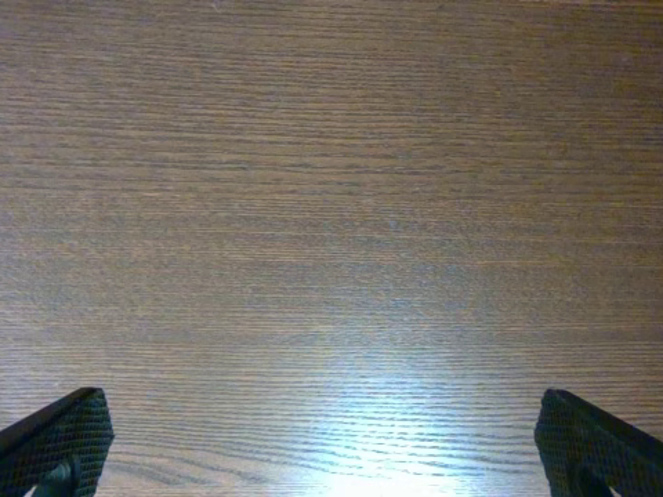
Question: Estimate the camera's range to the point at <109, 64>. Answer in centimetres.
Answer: About 22.4cm from the camera.

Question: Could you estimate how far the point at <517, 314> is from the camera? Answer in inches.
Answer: I'd say 10.4in.

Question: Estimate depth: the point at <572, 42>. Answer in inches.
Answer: It's 9.6in away.

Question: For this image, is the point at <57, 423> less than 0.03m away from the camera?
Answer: nope

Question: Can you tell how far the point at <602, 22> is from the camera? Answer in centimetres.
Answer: The depth is 24.4cm.

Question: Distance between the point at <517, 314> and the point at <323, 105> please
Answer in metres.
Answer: Approximately 0.162m.

